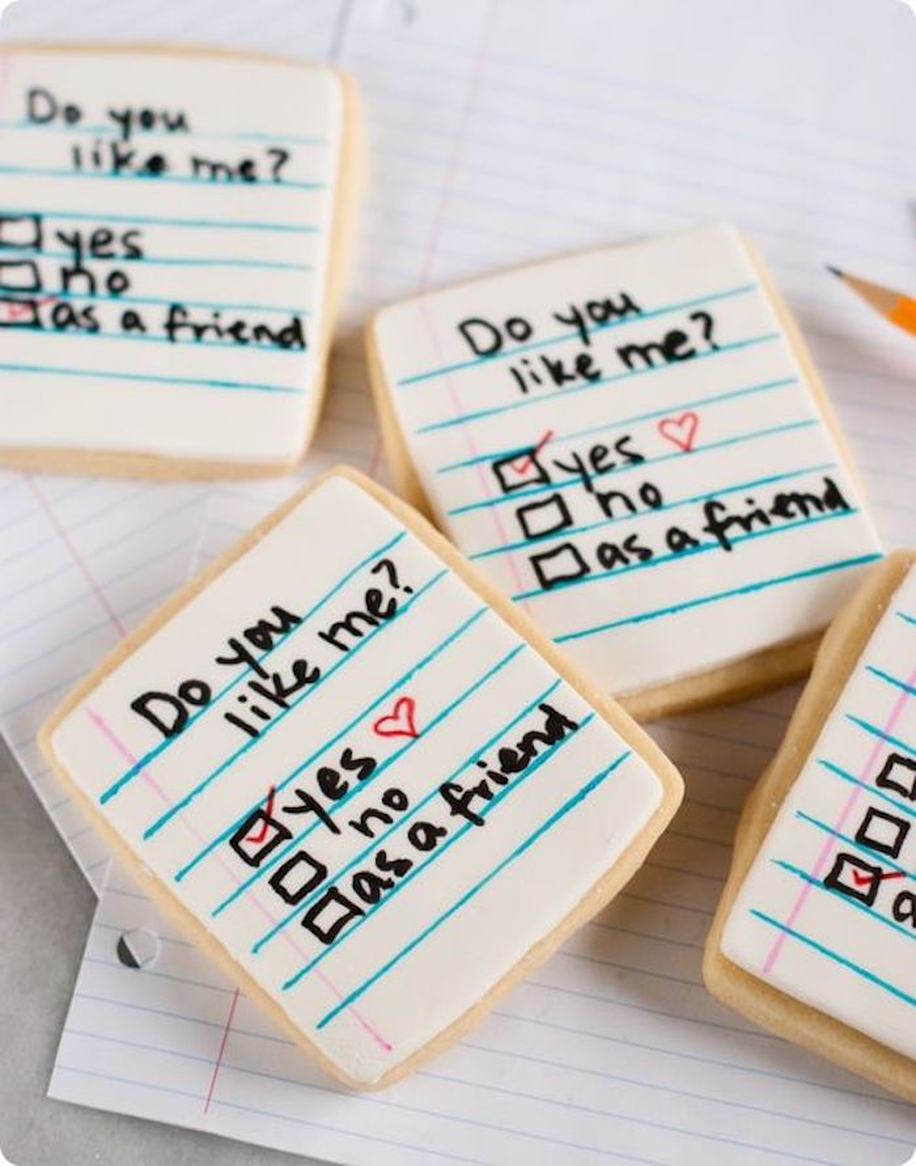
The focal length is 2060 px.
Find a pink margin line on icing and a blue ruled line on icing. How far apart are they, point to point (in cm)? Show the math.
Pink margin line on icing: at (233, 877), depth ≈ 32.9 cm
Blue ruled line on icing: at (632, 467), depth ≈ 35.3 cm
Gap across the image ≈ 9.4 cm
Depth gap = 35.3 - 32.9 = 2.4 cm
Straight-line distance = √(gap across the image² + depth gap²) = √(9.4² + 2.4²) = 9.7 cm
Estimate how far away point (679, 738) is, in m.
0.35
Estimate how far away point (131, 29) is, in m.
0.39
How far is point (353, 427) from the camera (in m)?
0.37
